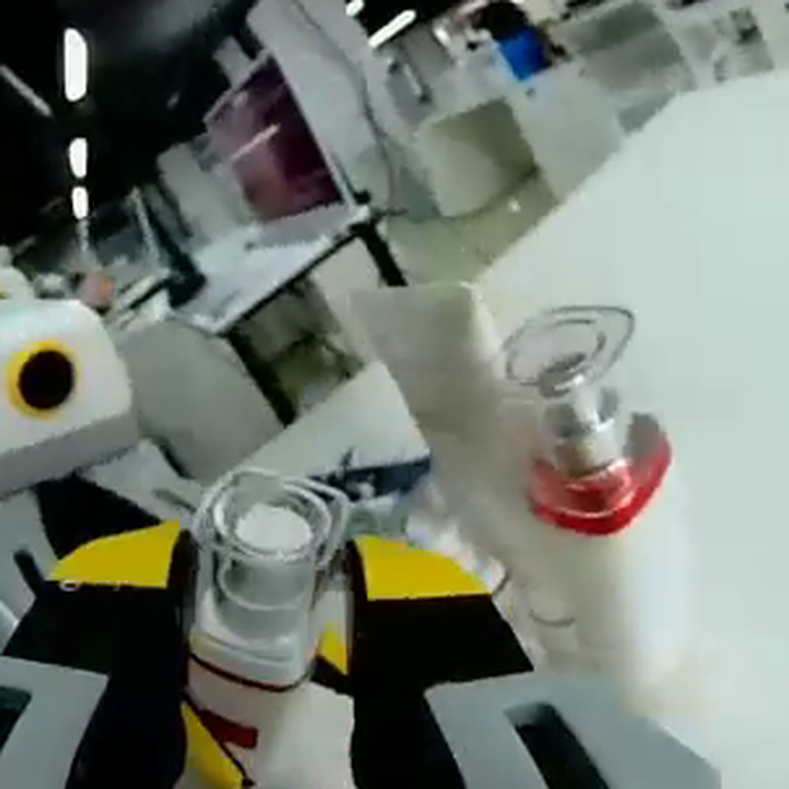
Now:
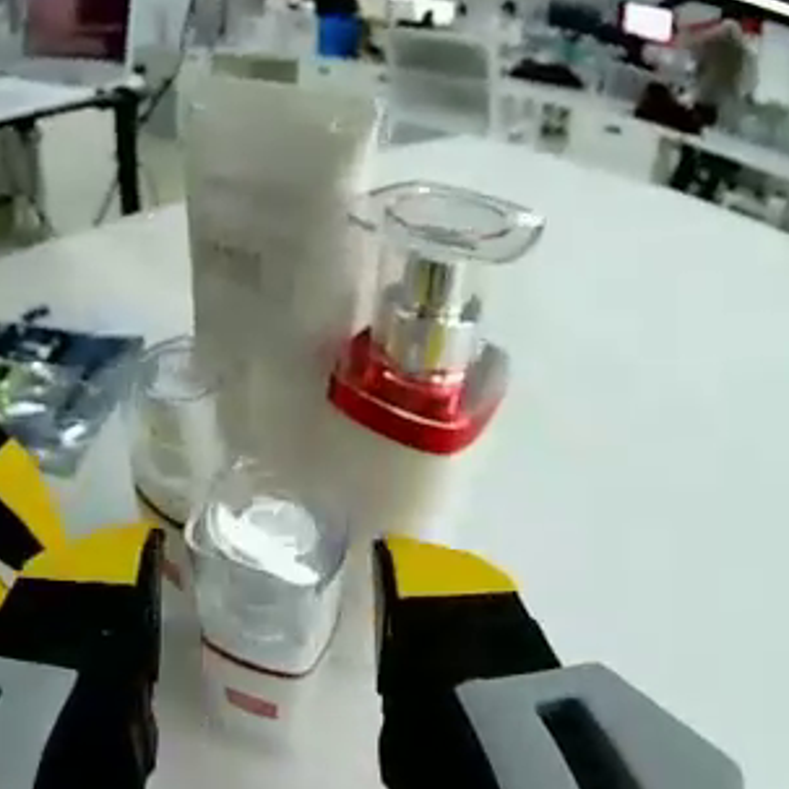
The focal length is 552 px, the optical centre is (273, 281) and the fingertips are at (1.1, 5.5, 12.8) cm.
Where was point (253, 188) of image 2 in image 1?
[425, 364]
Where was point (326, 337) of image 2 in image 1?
[518, 460]
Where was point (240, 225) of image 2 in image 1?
[429, 393]
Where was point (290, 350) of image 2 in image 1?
[498, 475]
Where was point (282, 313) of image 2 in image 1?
[483, 450]
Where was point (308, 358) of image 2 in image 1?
[512, 478]
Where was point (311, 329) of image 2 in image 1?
[504, 460]
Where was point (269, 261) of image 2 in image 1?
[462, 412]
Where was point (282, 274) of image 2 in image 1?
[473, 421]
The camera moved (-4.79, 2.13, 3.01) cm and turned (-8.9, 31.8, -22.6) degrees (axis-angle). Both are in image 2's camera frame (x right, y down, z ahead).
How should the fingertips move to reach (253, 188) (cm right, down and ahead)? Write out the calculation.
In image 1: (425, 364)
Lens distortion: small
Without the rotation = (425, 364) rotated by (8.9, -31.8, 22.6) degrees = (91, 269)
Shift in x = 91 - 253 = -162 px
Pixels from centre = 91 - 273 = -182 px
Depth = (focal length × move right - pixels from centre × move ahead) / shift = (552 × (-4.79) - (-182) × 3.01) / (-162) = (-2644.08 - (-547.82)) / (-162) = -2096.26 / (-162) = 12.9 cm
Right of the camera = (x - centre x) × depth / focal length = (253 - 273) × 12.9 / 552 = -0.5 cm
Down from the camera = (y - centre y) × depth / focal length = (188 - 281) × 12.9 / 552 = -2.2 cm
From the fingertips = (right, down, depth) - fingertips = (-0.5, -2.2, 12.9) - (1.1, 5.5, 12.8) = (-1.6, -7.7, 0.1) cm
Would closing now pinch that exact spot? no
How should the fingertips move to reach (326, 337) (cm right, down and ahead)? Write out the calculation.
In image 1: (518, 460)
Lens distortion: too large to triangulate
Depth ≈ 13.5 cm
Right of the camera = (x - centre x) × depth / focal length = (326 - 273) × 13.5 / 552 = 1.3 cm
Down from the camera = (y - centre y) × depth / focal length = (337 - 281) × 13.5 / 552 = 1.4 cm
From the fingertips = (right, down, depth) - fingertips = (1.3, 1.4, 13.5) - (1.1, 5.5, 12.8) = (0.2, -4.1, 0.7) cm
Would closing now pinch that exact spot? no
